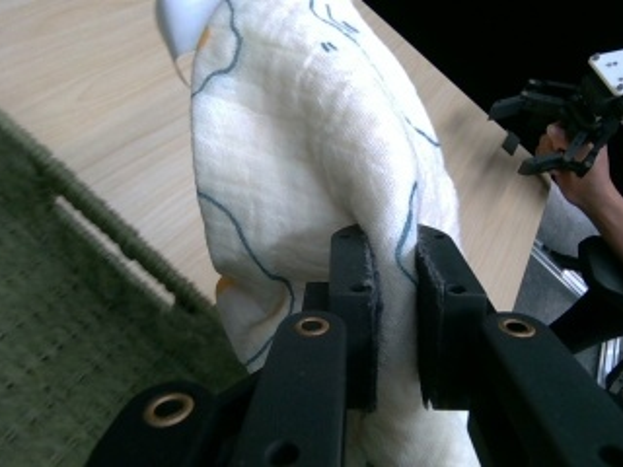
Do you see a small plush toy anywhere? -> No
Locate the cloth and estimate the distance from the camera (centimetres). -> <308, 146>, 10 cm
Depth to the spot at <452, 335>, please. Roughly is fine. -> 7 cm
